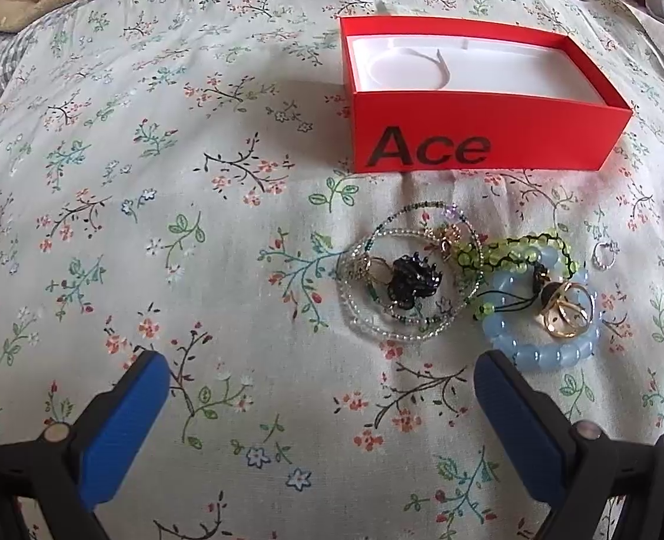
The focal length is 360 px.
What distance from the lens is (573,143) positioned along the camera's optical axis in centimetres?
17.5

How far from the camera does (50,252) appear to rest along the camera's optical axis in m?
0.174

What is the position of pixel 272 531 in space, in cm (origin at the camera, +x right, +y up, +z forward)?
(-2.2, -10.3, 11.5)

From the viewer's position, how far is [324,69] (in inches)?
9.52

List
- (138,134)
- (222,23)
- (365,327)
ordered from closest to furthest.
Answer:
(365,327) → (138,134) → (222,23)

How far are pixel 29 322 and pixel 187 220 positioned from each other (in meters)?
0.115

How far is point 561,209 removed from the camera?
0.582 ft

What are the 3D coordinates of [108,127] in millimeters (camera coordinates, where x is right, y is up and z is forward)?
(-173, 108, 226)

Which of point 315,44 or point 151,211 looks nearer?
point 151,211

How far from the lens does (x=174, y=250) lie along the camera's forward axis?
178 mm

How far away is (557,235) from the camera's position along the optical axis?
0.557 ft

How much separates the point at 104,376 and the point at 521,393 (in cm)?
17.0

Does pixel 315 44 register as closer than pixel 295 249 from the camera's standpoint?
No

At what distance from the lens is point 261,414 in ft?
0.456

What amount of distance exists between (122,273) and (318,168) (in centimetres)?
12.5

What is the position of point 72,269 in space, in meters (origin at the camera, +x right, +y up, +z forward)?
(-0.148, -0.001, 0.170)

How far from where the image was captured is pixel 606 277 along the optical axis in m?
0.163

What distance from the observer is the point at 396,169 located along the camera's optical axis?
0.656 feet

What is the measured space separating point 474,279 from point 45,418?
8.93 inches

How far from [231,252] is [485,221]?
0.134 metres

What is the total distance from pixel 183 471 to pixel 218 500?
0.062 feet

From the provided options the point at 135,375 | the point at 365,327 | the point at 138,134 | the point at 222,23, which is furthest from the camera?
the point at 222,23
